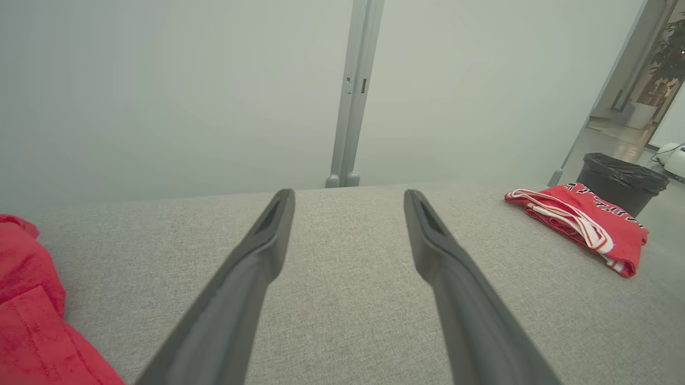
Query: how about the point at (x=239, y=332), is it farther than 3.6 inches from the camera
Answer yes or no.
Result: No
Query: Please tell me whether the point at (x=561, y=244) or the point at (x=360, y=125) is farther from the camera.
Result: The point at (x=360, y=125)
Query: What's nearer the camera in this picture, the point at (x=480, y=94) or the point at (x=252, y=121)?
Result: The point at (x=252, y=121)
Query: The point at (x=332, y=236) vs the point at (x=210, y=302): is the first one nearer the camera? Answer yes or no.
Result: No
